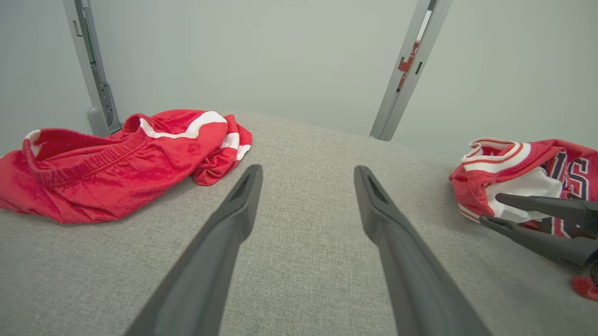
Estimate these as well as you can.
Seen from the camera, pixel (292,186) lies at a depth of 11 in.
Along the camera's viewing axis, pixel (202,57) is 28 in out.
distance from the jersey at pixel (509,164) to pixel (188,221) is roughly 14 in
The depth of pixel (235,134) is 13 in.
Of the jersey at pixel (509,164) and pixel (76,222), the camera is closer to pixel (76,222).
From the lens, pixel (70,170) is about 8 in away.
Judging by eye, pixel (91,230) is 8 in from the camera.
The distance between the lens and pixel (188,221) is 9 in.
